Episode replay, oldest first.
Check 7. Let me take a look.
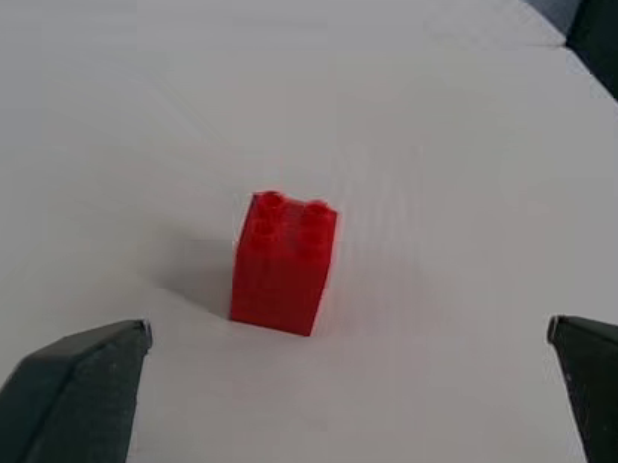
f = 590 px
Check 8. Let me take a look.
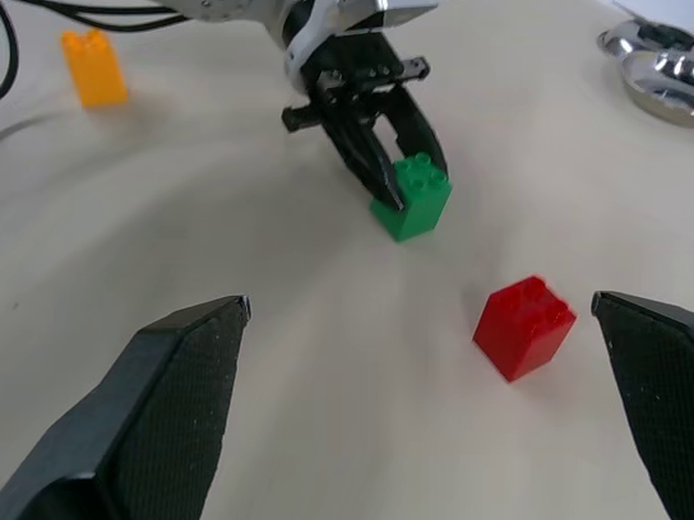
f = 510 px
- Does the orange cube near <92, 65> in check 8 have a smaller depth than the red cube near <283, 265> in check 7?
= nope
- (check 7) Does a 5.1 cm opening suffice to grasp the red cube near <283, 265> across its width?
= yep
